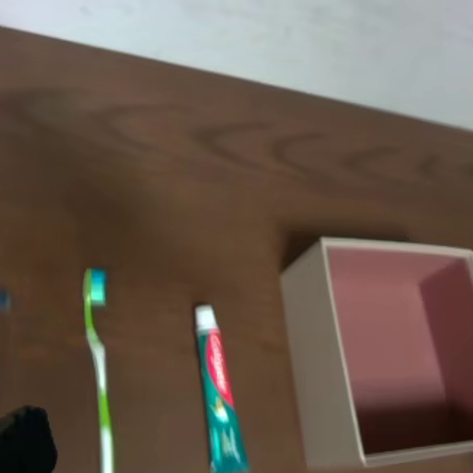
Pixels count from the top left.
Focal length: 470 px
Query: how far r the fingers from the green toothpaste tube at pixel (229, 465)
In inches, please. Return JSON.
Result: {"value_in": 13.3}
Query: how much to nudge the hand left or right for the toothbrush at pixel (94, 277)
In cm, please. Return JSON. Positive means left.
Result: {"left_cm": 15.1}
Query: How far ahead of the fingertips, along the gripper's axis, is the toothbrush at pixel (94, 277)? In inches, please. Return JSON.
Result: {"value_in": 11.8}
